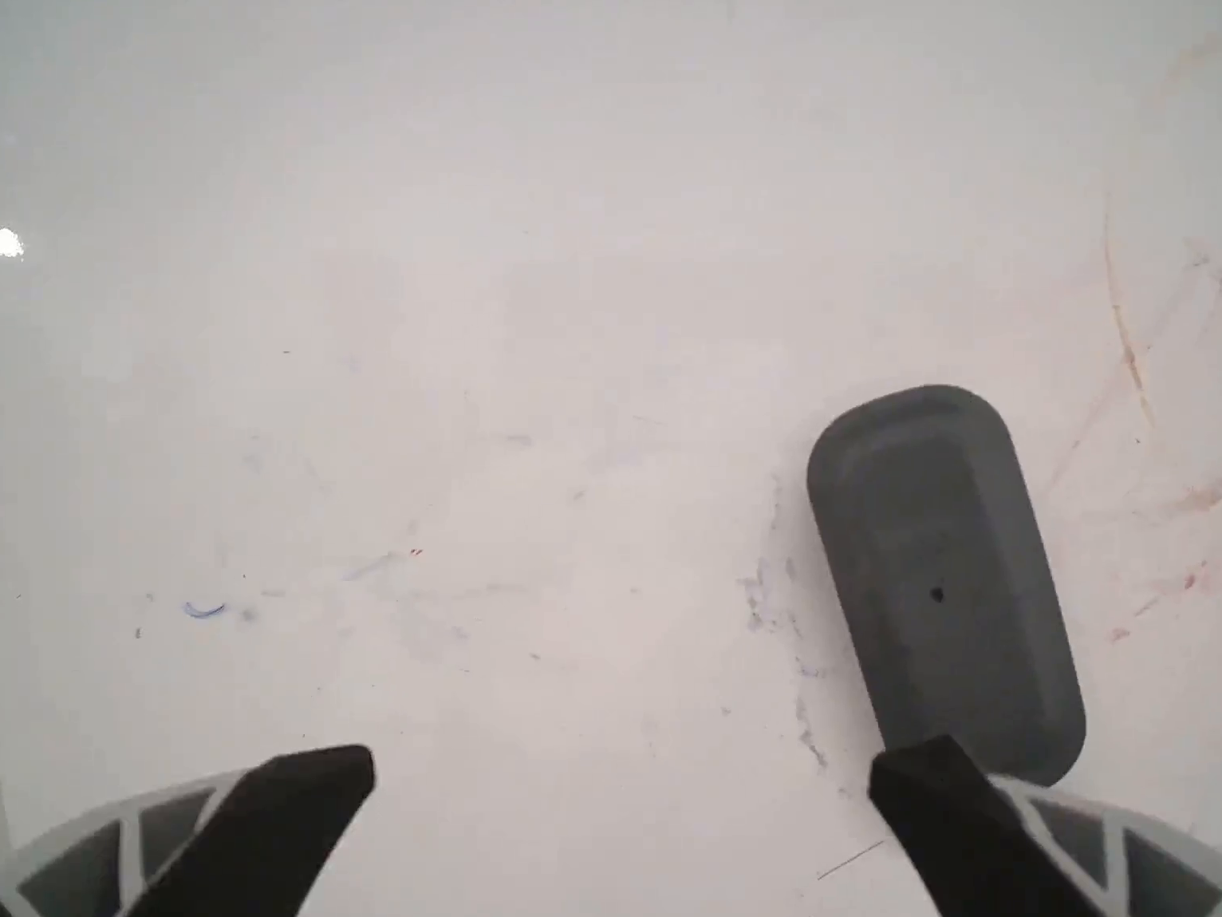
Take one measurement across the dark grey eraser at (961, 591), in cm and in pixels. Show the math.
Real span ~ 5.9 cm
Edge pixels: (847, 626), (1048, 566)
Span in pixels = sqrt((1048 - 847)**2 + (626 - 566)**2) = 210 px
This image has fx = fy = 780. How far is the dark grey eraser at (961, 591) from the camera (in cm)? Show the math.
Depth = focal length * real span / span in pixels = 780 * 5.9 / 210 = 21.9 cm
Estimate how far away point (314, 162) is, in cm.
26.6
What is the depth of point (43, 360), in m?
0.306
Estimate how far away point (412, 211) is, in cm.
26.1
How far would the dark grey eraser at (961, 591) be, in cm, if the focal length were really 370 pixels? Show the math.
Depth = focal length * real span / span in pixels = 370 * 5.9 / 210 = 10.4 cm
